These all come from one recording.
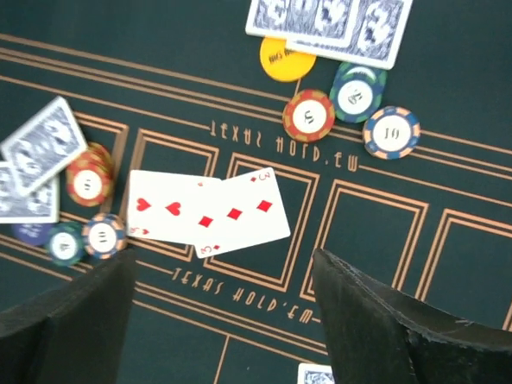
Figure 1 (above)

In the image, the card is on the left.
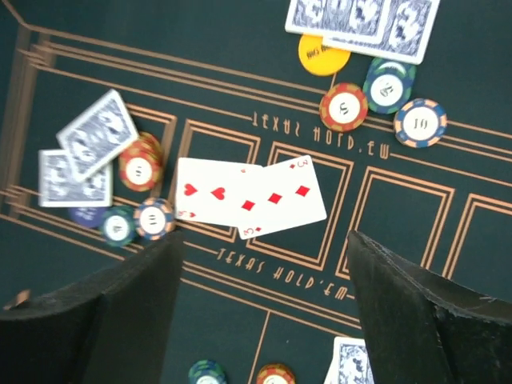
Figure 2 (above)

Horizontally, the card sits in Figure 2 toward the left.
